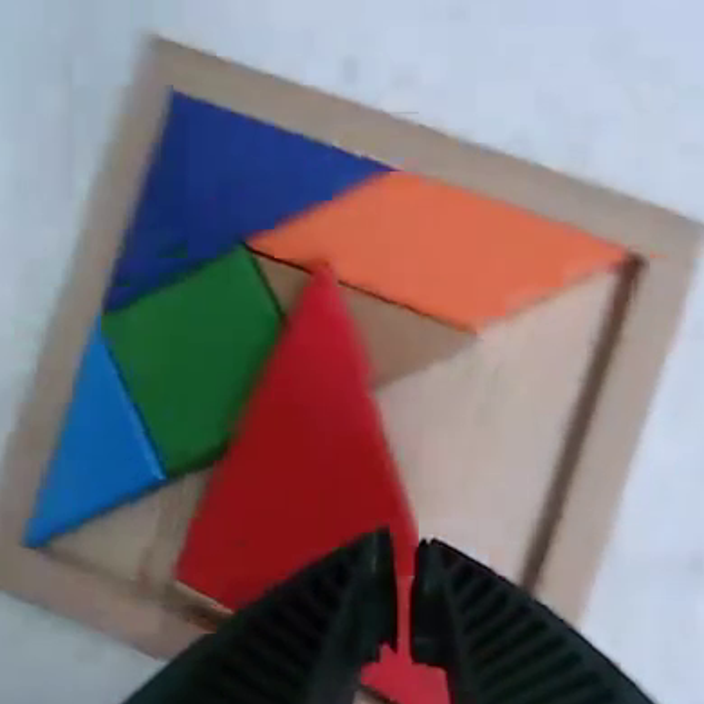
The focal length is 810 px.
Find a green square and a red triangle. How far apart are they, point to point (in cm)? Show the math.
Green square: pixel (192, 345), depth ≈ 16.3 cm
Red triangle: pixel (304, 481), depth ≈ 16.0 cm
Offset across the image ≈ 3.5 cm
Depth offset = 16.3 - 16.0 = 0.3 cm
Straight-line distance = √(offset across the image² + depth offset²) = √(3.5² + 0.3²) = 3.5 cm
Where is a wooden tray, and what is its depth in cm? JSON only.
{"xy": [517, 475], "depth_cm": 16.6}
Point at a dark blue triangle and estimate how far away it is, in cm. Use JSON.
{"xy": [228, 177], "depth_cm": 16.2}
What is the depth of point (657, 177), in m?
0.164
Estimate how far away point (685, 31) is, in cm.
16.3
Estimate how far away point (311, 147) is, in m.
0.160
